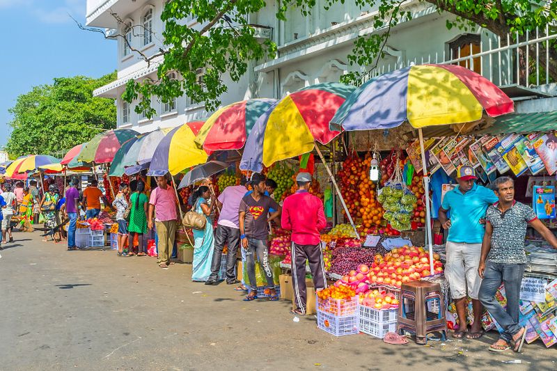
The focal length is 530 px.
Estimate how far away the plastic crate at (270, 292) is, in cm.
873.4
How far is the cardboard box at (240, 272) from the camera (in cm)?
1018.0
